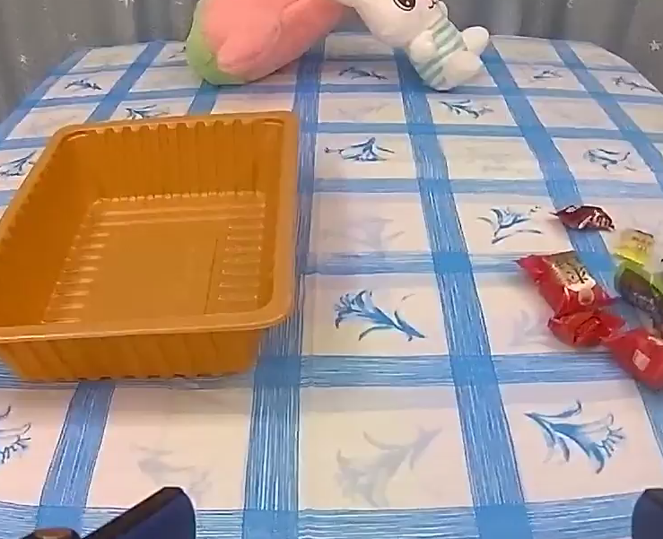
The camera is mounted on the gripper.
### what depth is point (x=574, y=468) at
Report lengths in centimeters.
34.2 centimeters

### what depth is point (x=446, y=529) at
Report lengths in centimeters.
31.7 centimeters

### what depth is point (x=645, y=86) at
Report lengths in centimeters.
79.6 centimeters

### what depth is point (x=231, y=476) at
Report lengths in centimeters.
34.7 centimeters

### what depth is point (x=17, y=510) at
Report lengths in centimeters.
32.7 centimeters

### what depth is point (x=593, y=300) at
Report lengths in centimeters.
43.3 centimeters

